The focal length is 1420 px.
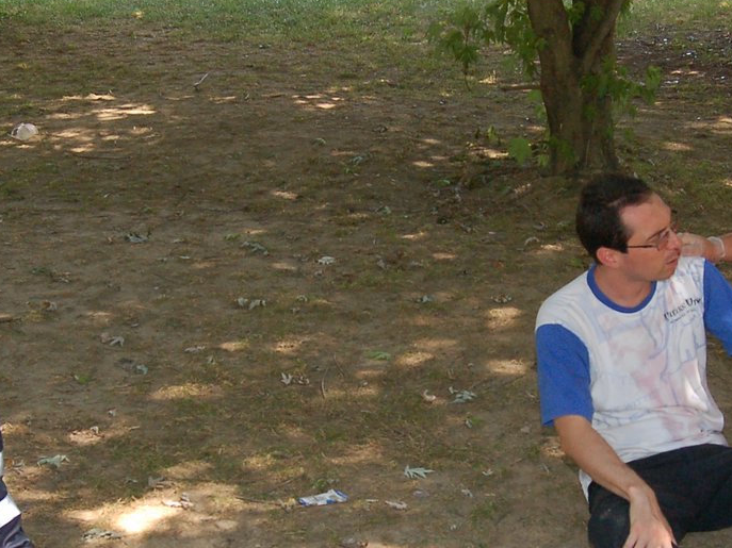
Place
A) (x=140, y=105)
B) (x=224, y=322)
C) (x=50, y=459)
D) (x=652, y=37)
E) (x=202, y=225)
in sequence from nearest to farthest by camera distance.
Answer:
(x=50, y=459), (x=224, y=322), (x=202, y=225), (x=140, y=105), (x=652, y=37)

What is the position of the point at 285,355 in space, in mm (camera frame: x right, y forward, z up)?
(-318, 5619, -324)

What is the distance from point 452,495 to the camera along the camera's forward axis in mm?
4525

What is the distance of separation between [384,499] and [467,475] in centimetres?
32

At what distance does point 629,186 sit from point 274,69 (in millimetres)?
7347

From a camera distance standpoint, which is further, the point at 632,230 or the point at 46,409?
the point at 46,409

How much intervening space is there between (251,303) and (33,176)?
2.50 metres

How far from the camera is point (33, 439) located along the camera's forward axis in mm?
4928

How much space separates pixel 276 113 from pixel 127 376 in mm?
4275

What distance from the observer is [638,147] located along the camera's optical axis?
8273mm

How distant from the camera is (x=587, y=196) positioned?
380 centimetres

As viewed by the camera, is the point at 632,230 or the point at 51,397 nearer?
the point at 632,230

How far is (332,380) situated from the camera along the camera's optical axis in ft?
17.7

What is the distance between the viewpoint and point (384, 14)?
13114 millimetres

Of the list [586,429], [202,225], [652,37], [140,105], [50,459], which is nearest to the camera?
[586,429]

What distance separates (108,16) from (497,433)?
9.21m

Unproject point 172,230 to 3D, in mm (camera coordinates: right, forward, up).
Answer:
(-962, 7137, 216)

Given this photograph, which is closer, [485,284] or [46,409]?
[46,409]

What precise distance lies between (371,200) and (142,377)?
2416 mm

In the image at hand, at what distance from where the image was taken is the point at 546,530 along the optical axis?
4.30 m

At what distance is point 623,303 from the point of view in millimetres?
3893

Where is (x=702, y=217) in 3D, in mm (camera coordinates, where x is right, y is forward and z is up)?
(1692, 7107, 283)

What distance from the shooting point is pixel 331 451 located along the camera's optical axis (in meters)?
4.84
